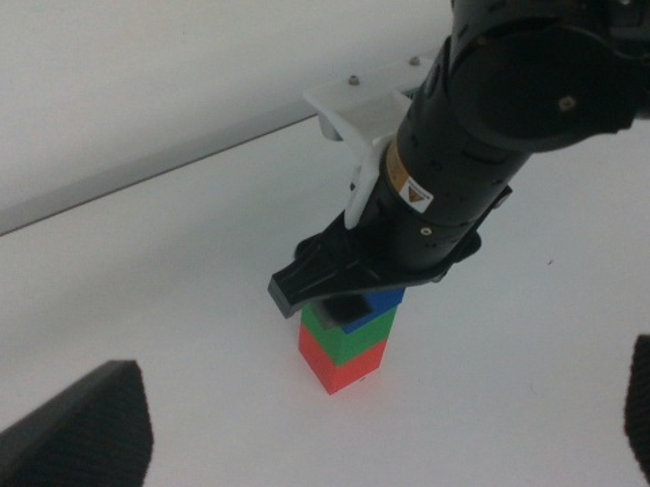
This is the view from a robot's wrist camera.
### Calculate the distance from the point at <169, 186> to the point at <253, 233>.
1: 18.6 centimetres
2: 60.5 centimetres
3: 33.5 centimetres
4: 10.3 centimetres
4: 10.3 centimetres

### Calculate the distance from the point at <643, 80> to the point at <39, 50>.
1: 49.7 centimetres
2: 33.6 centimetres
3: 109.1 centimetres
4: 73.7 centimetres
1: 49.7 centimetres

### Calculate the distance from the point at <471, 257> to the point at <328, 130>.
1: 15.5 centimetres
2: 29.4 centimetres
2: 29.4 centimetres

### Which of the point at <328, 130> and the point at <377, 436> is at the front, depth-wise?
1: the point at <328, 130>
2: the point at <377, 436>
1: the point at <328, 130>

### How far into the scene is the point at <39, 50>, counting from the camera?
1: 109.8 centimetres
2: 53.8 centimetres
2: 53.8 centimetres

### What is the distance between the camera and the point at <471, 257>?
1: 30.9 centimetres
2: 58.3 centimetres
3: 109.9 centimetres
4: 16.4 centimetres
2: 58.3 centimetres

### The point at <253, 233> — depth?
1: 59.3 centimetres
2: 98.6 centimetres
1: 59.3 centimetres

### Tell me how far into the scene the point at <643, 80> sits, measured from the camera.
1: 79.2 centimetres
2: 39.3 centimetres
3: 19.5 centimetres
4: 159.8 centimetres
3: 19.5 centimetres

